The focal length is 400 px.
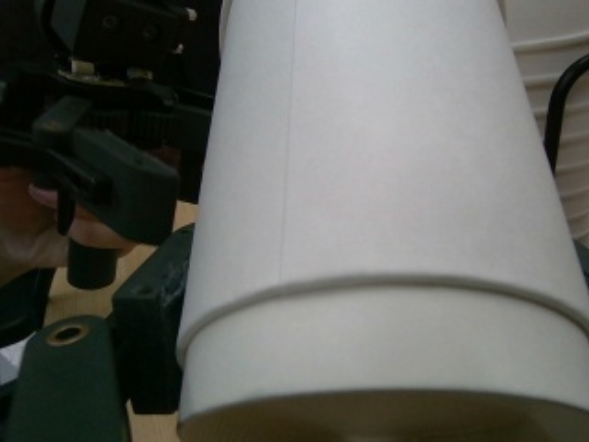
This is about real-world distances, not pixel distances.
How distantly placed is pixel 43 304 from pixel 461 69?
1.274 feet

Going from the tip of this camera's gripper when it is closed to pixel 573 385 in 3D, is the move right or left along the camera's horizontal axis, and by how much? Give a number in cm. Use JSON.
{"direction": "right", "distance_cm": 1.9}

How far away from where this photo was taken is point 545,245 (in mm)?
57

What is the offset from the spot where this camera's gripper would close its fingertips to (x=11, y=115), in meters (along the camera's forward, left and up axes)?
(0.033, 0.114, 0.042)

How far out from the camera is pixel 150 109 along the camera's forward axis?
0.19m

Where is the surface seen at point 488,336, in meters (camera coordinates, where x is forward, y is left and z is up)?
(0.049, -0.025, -0.015)

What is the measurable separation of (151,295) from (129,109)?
138 millimetres

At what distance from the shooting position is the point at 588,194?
195 mm

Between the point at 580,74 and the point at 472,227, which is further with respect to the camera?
the point at 580,74

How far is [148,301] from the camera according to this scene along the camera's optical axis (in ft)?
0.22

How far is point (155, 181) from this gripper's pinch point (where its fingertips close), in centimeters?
5.8

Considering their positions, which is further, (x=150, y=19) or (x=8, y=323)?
(x=8, y=323)

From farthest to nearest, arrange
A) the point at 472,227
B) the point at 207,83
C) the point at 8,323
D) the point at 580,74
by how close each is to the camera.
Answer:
the point at 207,83, the point at 8,323, the point at 580,74, the point at 472,227

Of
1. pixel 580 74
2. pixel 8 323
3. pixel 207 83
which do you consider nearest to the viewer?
pixel 580 74

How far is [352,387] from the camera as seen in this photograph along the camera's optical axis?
0.05 metres

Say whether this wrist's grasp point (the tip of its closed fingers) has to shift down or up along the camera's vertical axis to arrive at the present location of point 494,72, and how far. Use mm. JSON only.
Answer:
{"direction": "up", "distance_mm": 33}

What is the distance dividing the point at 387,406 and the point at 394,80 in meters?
0.05

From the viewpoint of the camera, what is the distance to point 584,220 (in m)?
0.20

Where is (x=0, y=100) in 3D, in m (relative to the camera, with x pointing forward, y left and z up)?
(0.134, 0.092, 0.038)

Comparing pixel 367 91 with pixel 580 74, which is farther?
pixel 580 74

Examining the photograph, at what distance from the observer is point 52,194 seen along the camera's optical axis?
0.613 feet

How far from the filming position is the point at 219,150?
73mm

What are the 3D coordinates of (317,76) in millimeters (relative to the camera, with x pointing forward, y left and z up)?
(66, -4, 24)

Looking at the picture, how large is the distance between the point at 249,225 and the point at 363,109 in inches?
0.98

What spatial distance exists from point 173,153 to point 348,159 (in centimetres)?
16.0

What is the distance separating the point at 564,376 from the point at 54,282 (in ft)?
1.34

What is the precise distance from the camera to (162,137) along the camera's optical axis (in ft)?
0.63
